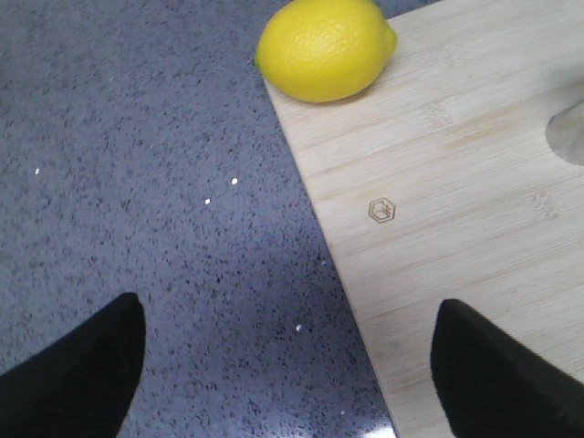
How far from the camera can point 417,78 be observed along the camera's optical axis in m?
0.318

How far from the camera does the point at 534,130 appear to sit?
0.980 ft

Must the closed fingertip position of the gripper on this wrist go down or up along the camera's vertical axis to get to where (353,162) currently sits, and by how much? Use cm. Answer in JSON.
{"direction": "up", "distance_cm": 5.8}

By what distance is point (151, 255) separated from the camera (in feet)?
1.013

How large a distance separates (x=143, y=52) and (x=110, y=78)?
0.033 meters

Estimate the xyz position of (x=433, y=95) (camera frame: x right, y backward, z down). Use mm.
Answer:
(98, -312, -73)

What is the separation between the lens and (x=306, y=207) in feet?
1.023

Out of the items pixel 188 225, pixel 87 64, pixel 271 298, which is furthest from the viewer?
pixel 87 64

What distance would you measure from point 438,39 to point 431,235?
147 mm

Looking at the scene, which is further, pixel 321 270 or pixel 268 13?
pixel 268 13

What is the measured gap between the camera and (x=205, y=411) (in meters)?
0.273

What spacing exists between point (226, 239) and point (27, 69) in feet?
0.741

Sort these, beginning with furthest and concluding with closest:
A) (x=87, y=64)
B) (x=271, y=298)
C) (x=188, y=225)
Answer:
(x=87, y=64) → (x=188, y=225) → (x=271, y=298)

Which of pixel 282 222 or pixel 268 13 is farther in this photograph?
pixel 268 13

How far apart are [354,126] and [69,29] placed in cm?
25.8

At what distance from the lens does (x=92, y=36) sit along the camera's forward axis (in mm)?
377

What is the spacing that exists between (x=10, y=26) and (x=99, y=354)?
15.88 inches

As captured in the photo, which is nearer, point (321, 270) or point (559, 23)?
point (321, 270)

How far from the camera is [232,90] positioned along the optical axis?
13.72 inches

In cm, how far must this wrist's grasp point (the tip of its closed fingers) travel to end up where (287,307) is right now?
17.7

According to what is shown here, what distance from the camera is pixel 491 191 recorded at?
286 mm

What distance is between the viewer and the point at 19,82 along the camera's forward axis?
0.367m

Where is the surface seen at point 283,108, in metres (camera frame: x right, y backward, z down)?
(-0.007, -0.318, -0.065)

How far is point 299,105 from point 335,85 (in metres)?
0.046

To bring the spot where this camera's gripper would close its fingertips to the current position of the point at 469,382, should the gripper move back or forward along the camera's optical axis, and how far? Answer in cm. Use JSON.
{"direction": "back", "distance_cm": 1.8}

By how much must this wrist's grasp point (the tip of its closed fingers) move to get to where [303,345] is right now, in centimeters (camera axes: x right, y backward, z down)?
(0.7, -16.5, 5.7)

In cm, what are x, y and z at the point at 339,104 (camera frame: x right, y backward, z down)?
(3.3, -31.5, -6.7)
